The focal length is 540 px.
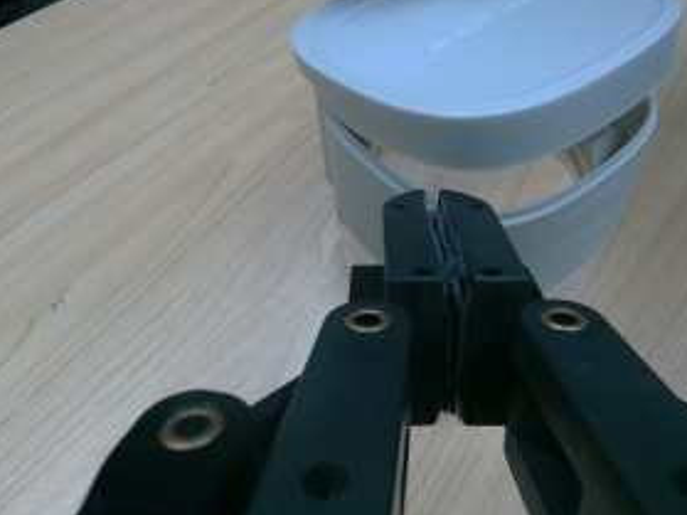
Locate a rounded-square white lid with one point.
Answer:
(488,52)

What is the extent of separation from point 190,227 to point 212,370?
0.077m

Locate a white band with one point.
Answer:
[574,213]

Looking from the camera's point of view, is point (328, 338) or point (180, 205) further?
point (180, 205)

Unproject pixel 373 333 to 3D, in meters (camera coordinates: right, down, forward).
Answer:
(0.004, 0.011, 0.075)

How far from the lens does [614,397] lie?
59mm

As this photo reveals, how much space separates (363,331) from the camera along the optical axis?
0.248ft

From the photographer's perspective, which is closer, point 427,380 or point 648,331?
point 427,380

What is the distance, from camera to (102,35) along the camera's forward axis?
1.245ft

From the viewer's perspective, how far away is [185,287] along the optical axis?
0.781 feet

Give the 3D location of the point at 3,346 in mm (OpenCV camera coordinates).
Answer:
(-137, 36, 231)

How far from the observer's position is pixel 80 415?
20.8 centimetres

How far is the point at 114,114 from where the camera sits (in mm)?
321

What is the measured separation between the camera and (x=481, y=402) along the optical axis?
0.279 ft

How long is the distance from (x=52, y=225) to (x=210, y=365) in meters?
0.120

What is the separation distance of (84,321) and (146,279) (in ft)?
0.095

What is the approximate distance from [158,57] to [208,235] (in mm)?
166

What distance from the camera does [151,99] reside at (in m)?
0.326

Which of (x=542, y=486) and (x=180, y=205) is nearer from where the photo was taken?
(x=542, y=486)
